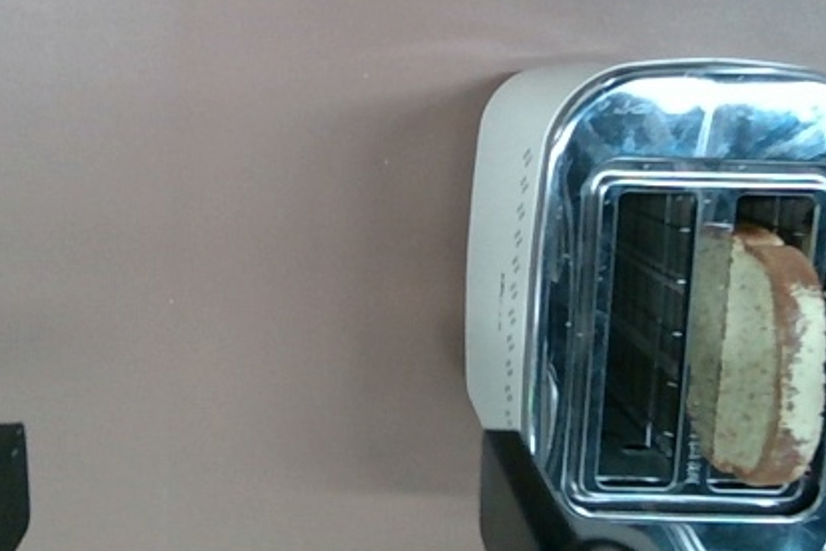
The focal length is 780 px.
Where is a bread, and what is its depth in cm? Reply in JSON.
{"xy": [757, 336], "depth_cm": 31.8}
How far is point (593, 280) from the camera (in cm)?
34.1
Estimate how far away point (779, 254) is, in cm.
31.9
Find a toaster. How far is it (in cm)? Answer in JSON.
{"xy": [607, 166], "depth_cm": 33.5}
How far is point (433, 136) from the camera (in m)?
0.516
